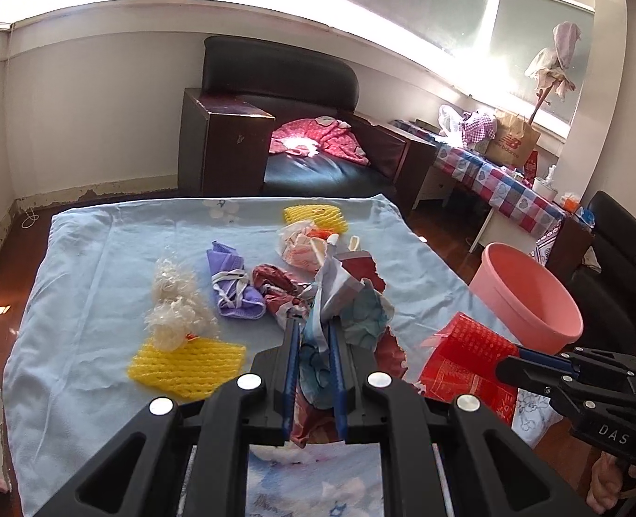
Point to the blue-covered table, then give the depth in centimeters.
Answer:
(97, 274), 23.0 centimeters

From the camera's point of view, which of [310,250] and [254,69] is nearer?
[310,250]

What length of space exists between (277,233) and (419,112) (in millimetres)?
2016

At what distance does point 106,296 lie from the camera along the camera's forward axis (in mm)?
216

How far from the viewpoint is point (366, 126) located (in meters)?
1.171

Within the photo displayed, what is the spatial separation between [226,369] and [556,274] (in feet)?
5.042

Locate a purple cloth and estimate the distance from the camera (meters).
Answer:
(233, 288), 0.249 meters

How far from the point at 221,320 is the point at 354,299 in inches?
6.02

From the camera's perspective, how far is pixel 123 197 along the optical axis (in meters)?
1.183

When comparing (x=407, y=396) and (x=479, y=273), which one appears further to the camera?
(x=479, y=273)

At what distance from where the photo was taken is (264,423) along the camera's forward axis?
0.215ft

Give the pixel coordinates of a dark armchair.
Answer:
(280, 125)

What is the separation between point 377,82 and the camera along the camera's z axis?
1530mm

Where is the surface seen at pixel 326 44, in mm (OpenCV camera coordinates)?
(50, -1114, 1198)

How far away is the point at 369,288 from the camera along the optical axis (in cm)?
13.5

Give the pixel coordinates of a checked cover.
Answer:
(499,181)

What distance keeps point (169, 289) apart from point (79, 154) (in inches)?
53.20

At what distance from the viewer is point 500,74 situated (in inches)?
64.73

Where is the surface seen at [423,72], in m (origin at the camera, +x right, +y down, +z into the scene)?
(0.732, -1.279, 1.594)

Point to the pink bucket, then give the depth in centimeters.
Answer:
(527,297), 44.8 centimeters

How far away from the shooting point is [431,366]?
153mm

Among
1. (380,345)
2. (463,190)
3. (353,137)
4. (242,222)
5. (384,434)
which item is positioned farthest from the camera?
(463,190)
